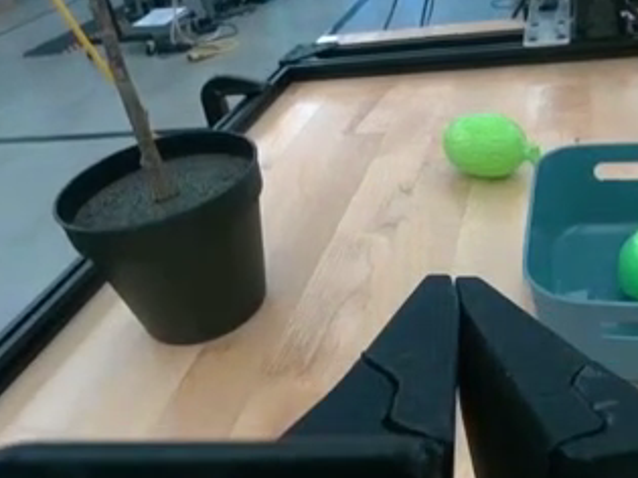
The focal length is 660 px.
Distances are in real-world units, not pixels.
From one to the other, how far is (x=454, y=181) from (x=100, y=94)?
11.895 ft

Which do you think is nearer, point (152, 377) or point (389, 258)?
point (152, 377)

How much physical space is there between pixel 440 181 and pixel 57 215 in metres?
0.28

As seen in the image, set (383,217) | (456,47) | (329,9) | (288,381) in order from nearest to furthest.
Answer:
1. (288,381)
2. (383,217)
3. (456,47)
4. (329,9)

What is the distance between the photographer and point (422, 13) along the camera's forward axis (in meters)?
3.22

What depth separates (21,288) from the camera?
218.7 centimetres

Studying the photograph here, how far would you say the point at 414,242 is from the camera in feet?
1.50

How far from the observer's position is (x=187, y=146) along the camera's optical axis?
0.45m

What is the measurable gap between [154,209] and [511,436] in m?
0.35

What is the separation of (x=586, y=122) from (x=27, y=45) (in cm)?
541.2

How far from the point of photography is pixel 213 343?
0.42 m

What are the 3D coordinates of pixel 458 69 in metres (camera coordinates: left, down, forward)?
(-0.158, -0.191, 0.718)

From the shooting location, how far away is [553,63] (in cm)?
67.8

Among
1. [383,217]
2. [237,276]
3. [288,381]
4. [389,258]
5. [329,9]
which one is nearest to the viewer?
[288,381]

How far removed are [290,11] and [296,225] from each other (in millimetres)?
4111

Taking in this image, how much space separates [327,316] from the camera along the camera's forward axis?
414 mm

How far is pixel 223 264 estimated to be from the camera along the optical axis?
1.281 ft

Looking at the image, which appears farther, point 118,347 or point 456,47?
point 456,47

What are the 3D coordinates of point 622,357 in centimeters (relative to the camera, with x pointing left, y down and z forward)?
(-14.3, 5.6, 29.7)

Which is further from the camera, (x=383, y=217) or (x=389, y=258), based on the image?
(x=383, y=217)

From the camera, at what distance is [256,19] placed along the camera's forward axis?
14.286 feet

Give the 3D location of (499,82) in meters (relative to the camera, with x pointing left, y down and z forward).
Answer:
(-0.190, -0.166, 0.667)

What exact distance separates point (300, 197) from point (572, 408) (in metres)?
0.49
